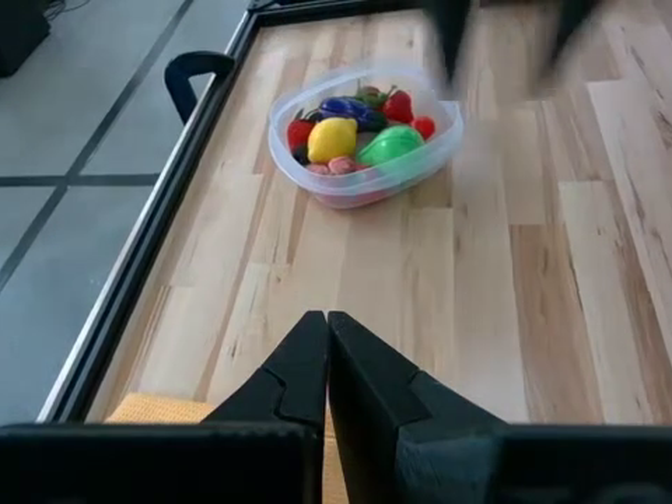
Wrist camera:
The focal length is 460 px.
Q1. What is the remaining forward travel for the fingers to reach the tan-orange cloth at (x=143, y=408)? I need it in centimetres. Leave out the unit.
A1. 18.2

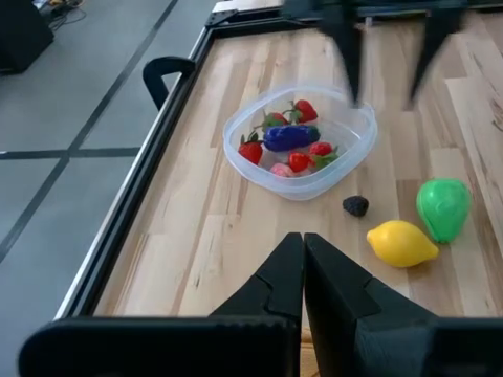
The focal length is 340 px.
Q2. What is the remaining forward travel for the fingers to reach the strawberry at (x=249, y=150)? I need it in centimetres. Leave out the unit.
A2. 35.0

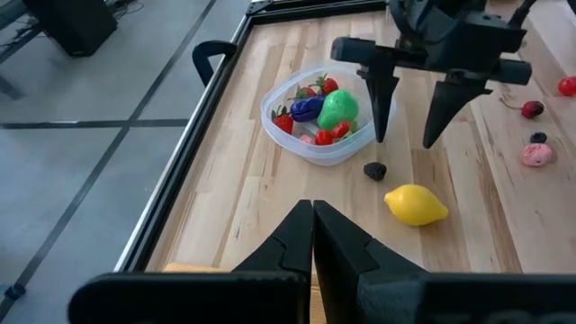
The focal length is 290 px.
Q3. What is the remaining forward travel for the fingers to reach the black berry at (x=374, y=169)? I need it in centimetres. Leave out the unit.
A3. 24.9

